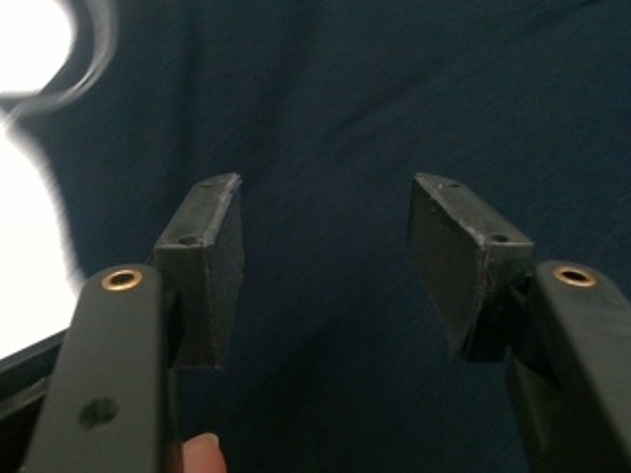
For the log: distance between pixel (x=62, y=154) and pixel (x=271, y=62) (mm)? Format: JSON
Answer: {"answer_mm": 113}
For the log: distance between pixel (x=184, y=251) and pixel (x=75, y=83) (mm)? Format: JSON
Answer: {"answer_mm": 168}
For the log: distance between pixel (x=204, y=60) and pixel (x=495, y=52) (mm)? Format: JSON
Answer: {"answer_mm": 165}
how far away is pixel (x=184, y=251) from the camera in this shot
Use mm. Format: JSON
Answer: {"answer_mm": 79}
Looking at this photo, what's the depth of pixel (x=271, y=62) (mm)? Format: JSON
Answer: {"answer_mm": 224}
